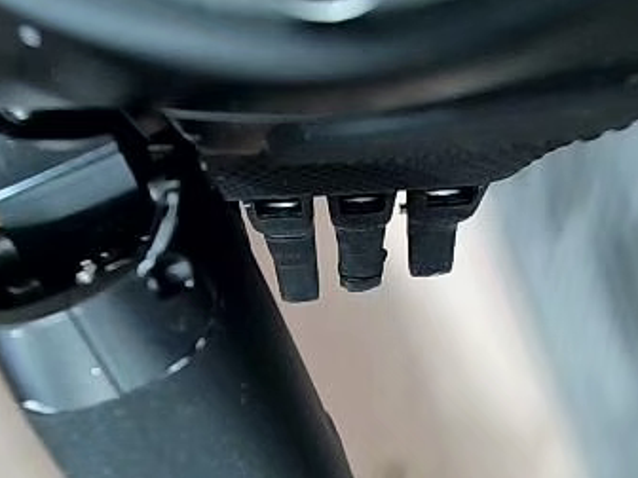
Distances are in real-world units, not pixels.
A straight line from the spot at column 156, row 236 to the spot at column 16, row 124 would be 2 cm long.
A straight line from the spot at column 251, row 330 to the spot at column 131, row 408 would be 2 cm long.
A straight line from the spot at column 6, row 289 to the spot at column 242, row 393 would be 3 cm long.
